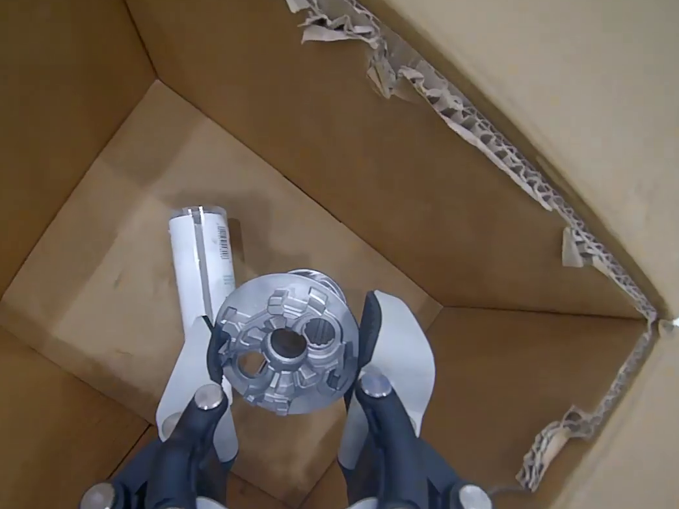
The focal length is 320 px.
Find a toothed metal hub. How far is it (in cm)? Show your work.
Location: (285, 350)
Edge pixels: (280, 274), (297, 413)
Size in the image = sqrt((297 - 280)**2 + (413 - 274)**2) = 140 px
True size ~ 5.1 cm
Depth = focal length * true size / size in the image = 320 * 5.1 / 140 = 11.7 cm
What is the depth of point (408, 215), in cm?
17.7
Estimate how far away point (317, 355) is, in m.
0.110
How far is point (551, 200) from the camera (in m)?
0.111
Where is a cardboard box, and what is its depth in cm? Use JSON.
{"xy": [415, 123], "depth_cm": 11.6}
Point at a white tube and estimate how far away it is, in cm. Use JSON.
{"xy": [203, 253], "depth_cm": 20.0}
